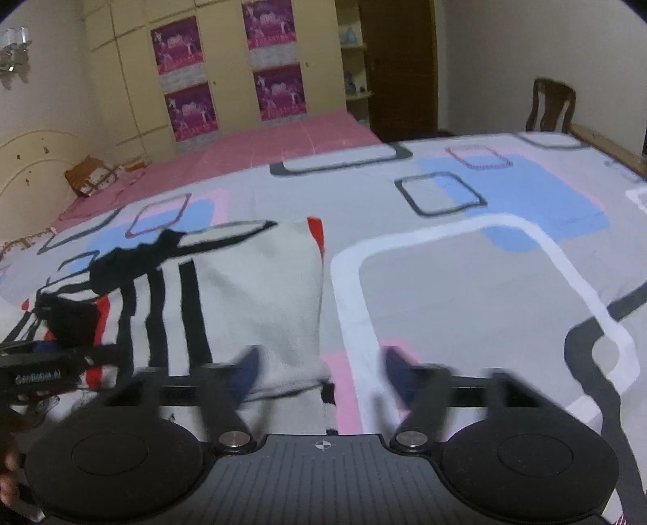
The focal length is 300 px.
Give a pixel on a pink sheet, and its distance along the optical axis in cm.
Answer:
(263, 150), 147.2 cm

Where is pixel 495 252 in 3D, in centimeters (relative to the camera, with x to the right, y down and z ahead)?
(18.1, -3.0, 28.6)

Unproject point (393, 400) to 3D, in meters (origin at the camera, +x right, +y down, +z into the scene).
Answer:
(0.046, 0.081, 0.190)

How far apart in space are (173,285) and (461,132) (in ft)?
10.447

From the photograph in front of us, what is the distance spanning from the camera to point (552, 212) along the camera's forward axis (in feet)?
1.091

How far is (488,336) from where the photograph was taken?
21.5 centimetres

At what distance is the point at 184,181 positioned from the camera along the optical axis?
137.9cm

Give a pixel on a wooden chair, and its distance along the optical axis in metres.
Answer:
(552, 105), 1.384 metres

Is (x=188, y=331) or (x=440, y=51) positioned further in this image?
(x=440, y=51)

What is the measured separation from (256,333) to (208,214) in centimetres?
26.4

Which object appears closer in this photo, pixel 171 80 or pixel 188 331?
pixel 188 331

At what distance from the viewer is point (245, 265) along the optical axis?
0.304 m

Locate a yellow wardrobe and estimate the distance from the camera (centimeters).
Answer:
(121, 81), 164.8 centimeters

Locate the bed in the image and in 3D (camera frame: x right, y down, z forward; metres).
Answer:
(465, 283), at (0.129, 0.002, 0.260)

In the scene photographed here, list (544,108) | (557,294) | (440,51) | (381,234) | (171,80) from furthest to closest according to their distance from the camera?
(440,51), (171,80), (544,108), (381,234), (557,294)

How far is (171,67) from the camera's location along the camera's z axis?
173.5cm

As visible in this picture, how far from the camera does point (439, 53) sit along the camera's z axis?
2315 mm

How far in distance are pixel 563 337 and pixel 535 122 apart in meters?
2.300

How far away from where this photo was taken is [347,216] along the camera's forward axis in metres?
0.366

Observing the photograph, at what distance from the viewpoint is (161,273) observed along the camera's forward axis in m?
0.317

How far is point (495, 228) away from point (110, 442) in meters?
0.383
